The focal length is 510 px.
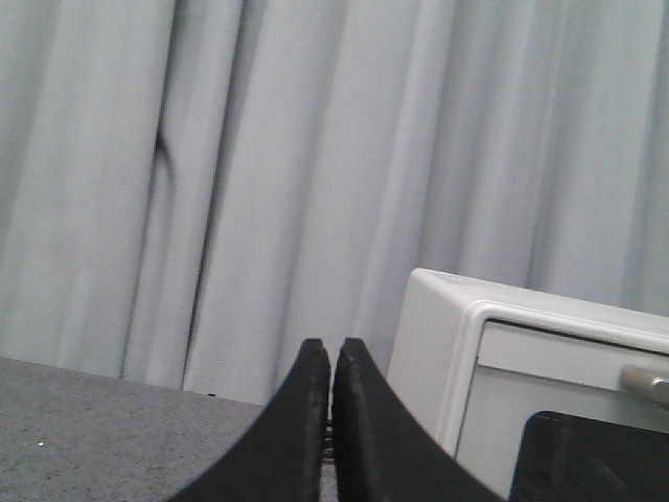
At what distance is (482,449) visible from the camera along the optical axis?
269 mm

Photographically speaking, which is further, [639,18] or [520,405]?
[639,18]

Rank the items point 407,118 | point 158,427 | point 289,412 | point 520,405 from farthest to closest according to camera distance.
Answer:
point 407,118 > point 158,427 > point 520,405 > point 289,412

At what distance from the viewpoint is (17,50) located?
618mm

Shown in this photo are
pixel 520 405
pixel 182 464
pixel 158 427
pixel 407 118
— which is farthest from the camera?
pixel 407 118

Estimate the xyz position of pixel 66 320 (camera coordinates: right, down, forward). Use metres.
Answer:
(-0.322, 0.108, 0.624)

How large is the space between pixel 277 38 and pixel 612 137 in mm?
422

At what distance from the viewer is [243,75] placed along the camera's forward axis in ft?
2.096

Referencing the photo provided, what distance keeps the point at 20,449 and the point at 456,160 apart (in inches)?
21.55

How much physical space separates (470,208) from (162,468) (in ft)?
1.441

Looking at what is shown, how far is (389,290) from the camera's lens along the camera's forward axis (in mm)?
611

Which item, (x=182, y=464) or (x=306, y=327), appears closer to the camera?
(x=182, y=464)

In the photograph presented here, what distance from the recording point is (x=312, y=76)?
0.641 m

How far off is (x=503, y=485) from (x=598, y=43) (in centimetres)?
57.3

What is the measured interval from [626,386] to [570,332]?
0.039 metres

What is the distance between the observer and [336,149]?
25.59 inches

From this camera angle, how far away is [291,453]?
0.228ft

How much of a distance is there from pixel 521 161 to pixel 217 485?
645 mm

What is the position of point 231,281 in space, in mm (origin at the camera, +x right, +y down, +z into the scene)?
(-125, 62, 620)

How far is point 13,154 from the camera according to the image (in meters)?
0.626

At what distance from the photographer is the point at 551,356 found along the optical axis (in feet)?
0.877

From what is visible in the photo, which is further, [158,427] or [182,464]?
[158,427]

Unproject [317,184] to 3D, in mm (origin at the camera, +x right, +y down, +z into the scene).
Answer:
(-23, -58, 653)
